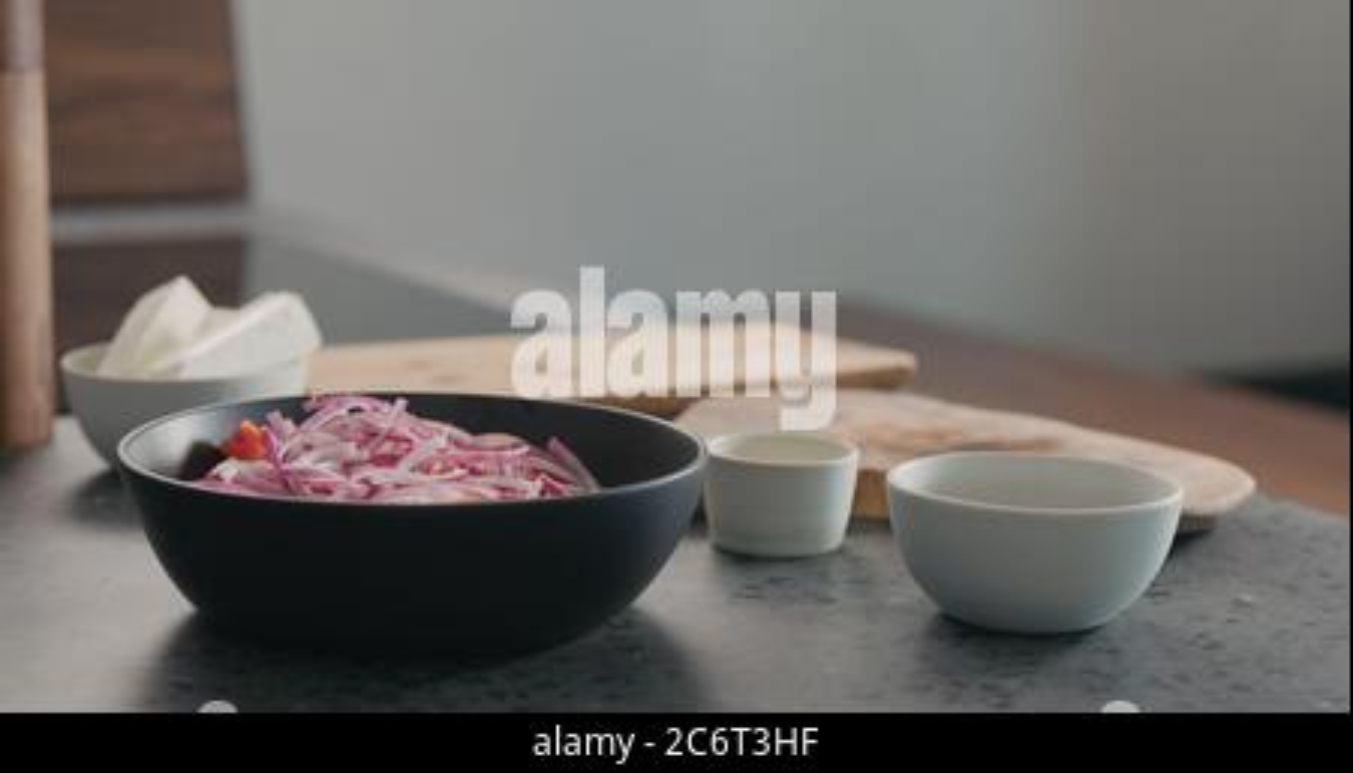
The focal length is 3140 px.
Can you tell how far the white ceramic bowl at (1032, 536) is from the camera? Roughly is fine.
Answer: 4 feet.
Can you tell how far the black bowl at (419, 545) is from the camera? Roughly is fine.
Answer: 4 feet.
Can you tell how far the sliced red onion is from the camera? Roughly is fine.
Answer: 4 feet.
Can you tell how far the wooden object at (497, 371) is from the camera? Roughly is fine.
Answer: 6 feet.
Can you tell how far the spot at (897, 615) is from the camera? Roughly is fine.
Answer: 4 feet.
Can you tell how far the spot at (653, 530) is from the camera? Roughly is fine.
Answer: 4 feet.
Guess how far the spot at (133, 341) is from the lens. Roughly is fine.
Answer: 5 feet.
